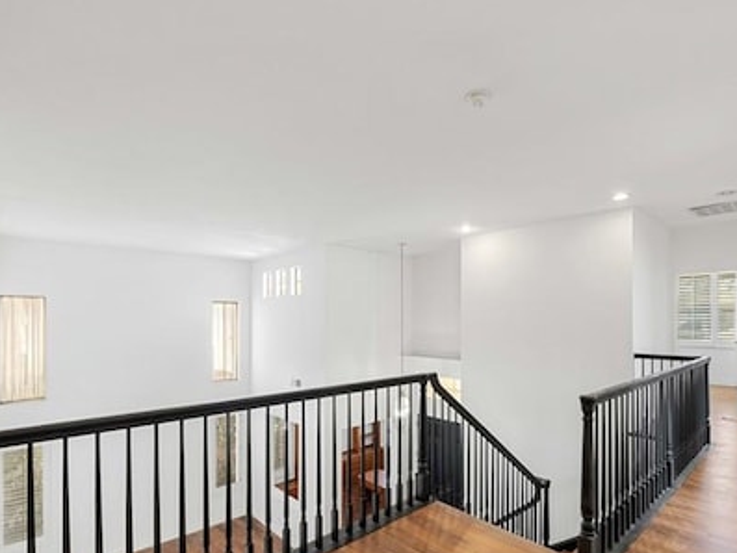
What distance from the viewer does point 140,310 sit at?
29.8 ft

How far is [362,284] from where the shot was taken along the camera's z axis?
29.5ft

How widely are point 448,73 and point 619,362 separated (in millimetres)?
4214

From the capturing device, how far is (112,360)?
343 inches

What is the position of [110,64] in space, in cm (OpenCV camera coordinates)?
(-135, -112, 279)

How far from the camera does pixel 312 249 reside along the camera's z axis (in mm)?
8628

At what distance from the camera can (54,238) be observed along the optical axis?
8.22 m

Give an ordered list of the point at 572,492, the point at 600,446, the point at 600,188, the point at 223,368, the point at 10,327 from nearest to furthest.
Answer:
1. the point at 600,446
2. the point at 600,188
3. the point at 572,492
4. the point at 10,327
5. the point at 223,368

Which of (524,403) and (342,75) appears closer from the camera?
(342,75)

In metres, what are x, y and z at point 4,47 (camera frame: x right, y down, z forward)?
(-1.80, -1.13, 2.71)

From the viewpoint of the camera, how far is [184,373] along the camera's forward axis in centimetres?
943

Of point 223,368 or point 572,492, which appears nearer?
point 572,492

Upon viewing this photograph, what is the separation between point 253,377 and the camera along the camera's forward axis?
33.6ft

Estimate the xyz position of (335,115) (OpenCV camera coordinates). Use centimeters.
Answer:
(-19, -106, 324)

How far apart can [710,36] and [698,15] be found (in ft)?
0.67

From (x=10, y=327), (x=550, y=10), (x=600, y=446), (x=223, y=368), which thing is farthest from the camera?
(x=223, y=368)

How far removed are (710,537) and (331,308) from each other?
6511 mm

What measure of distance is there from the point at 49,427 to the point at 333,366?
21.6 ft

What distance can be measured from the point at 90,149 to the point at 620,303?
556 cm

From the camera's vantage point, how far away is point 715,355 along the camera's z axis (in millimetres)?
7379

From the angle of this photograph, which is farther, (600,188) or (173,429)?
(173,429)

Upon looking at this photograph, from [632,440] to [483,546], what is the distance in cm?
132

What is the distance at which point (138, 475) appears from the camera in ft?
28.0
